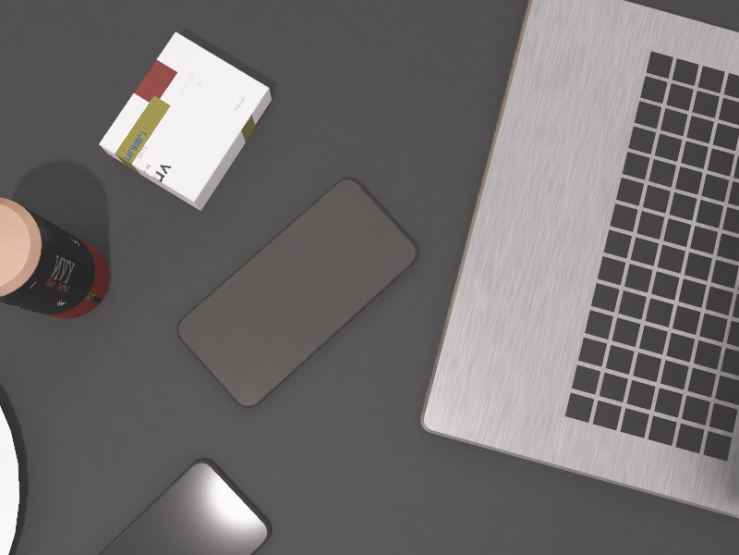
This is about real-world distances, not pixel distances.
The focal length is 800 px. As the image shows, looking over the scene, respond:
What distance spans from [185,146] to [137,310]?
0.114 m

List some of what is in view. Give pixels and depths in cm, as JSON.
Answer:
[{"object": "phone", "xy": [296, 292], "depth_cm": 53.7}, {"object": "laptop", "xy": [605, 258], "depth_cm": 54.4}, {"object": "can", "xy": [47, 266], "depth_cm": 42.5}, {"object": "box", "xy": [187, 121], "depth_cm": 52.9}]

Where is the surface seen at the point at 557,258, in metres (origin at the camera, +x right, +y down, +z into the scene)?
(0.128, -0.013, 0.543)

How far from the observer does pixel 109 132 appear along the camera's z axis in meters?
0.525

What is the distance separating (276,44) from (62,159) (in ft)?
0.553

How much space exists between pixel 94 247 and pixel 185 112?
110mm

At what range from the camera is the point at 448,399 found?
52.8cm

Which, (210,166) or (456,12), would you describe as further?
(456,12)

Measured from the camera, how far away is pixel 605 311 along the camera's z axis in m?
0.540

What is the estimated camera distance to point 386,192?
0.557 m

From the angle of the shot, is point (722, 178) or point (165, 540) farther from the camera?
point (722, 178)

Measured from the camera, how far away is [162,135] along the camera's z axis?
1.728ft

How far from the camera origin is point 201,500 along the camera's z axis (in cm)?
51.6

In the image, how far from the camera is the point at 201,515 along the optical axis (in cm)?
51.5

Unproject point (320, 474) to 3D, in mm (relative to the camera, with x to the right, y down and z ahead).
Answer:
(-33, 130, 530)

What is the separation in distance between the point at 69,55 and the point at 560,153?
34.8 cm

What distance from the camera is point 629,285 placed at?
54.2cm
